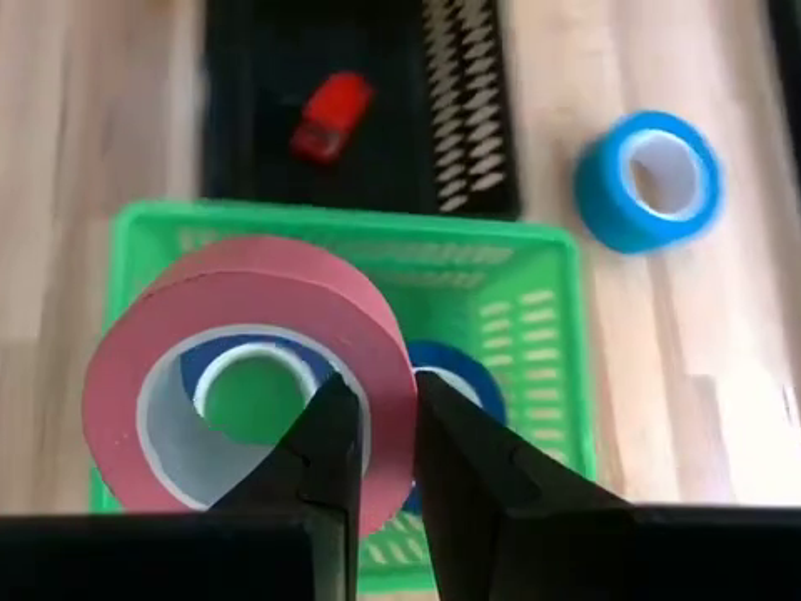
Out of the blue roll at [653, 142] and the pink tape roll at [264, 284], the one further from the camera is the blue roll.
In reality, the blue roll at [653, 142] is 6 centimeters wide.
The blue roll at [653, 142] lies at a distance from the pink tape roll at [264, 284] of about 23 centimeters.
